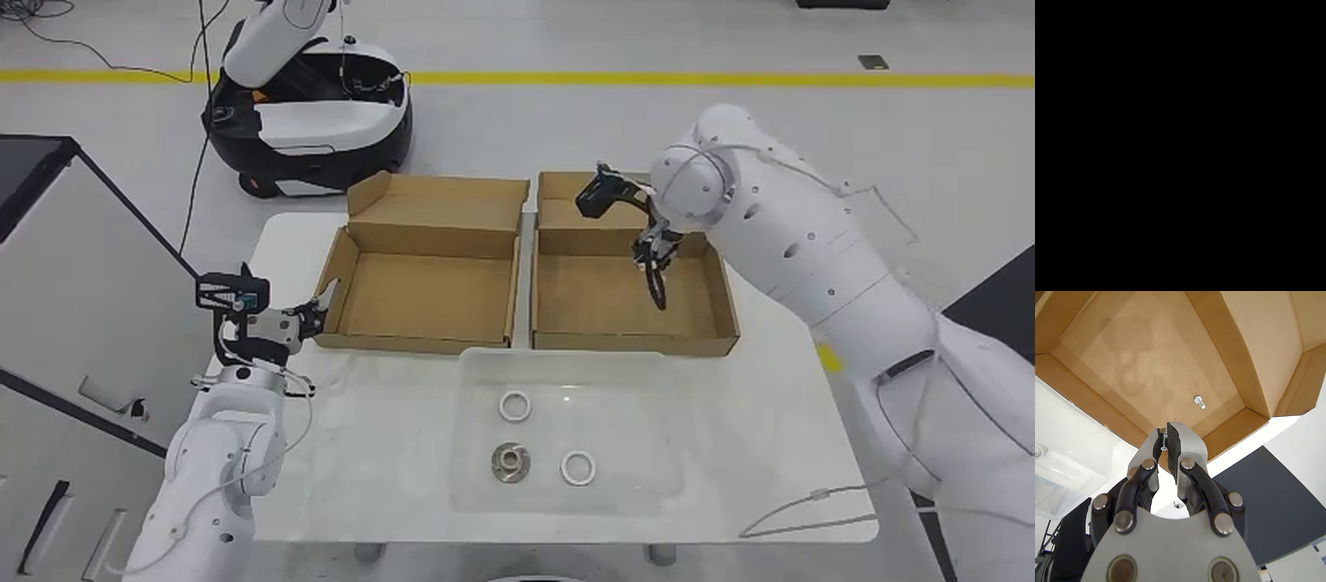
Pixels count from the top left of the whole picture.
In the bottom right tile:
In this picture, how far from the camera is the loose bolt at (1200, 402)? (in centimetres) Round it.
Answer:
Around 26 centimetres
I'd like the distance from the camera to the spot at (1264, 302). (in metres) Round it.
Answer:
Around 0.16 metres
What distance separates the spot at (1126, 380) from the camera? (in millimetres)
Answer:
Around 216 millimetres
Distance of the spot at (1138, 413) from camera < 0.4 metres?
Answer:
Yep
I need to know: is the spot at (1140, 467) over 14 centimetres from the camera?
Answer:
Nope
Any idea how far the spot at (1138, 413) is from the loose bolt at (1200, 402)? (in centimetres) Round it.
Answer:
Around 12 centimetres
